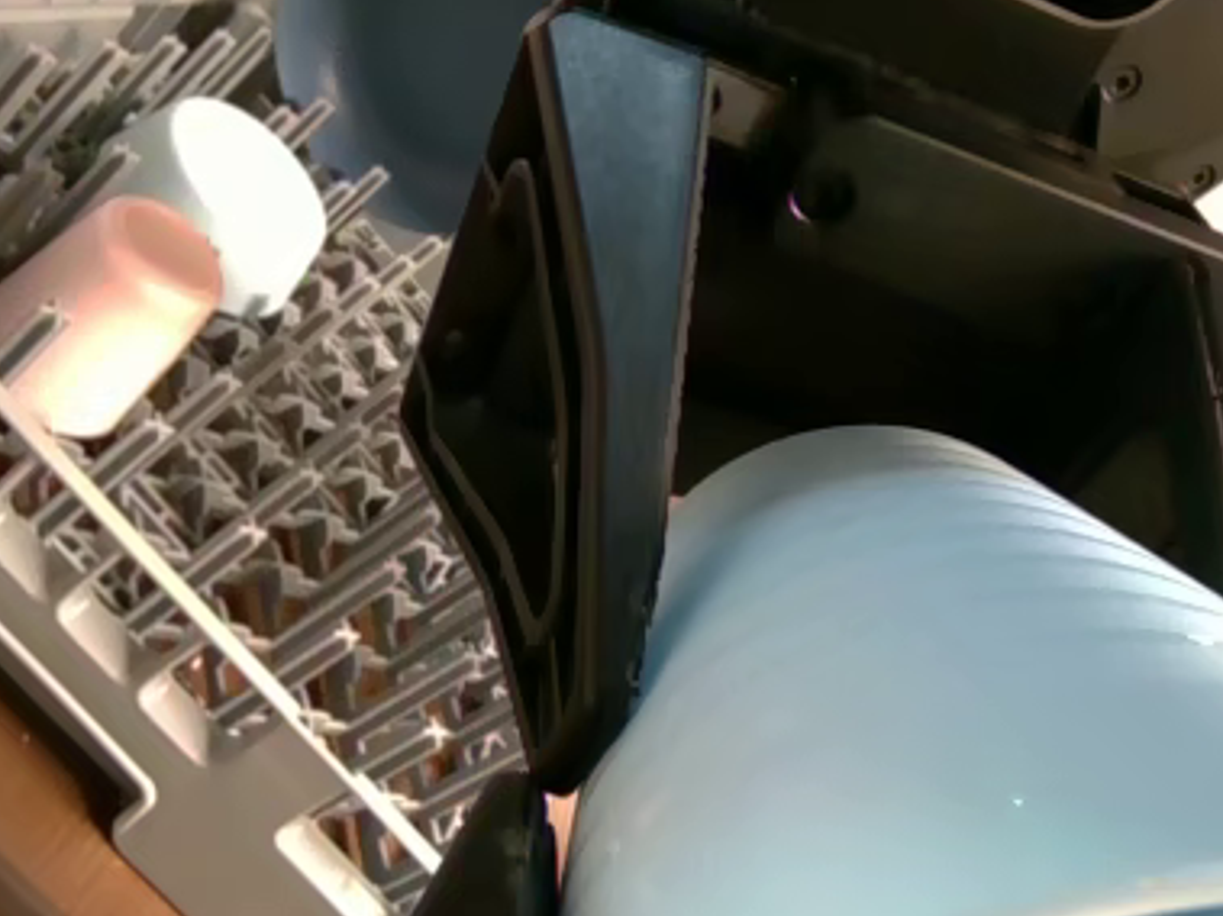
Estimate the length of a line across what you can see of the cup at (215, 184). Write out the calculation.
Physical size ≈ 10.2 cm
Edges: (152, 115), (300, 277)
Size in the image = sqrt((300 - 152)^2 + (277 - 115)^2) = 219 px
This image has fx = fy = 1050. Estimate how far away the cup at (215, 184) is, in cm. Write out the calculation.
Depth = focal length * physical size / size in the image = 1050 * 10.2 / 219 = 48.9 cm
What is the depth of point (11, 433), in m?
0.34
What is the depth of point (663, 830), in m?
0.07
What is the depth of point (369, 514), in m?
0.60
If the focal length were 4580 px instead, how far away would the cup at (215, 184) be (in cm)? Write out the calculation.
Depth = focal length * physical size / size in the image = 4580 * 10.2 / 219 = 213.3 cm
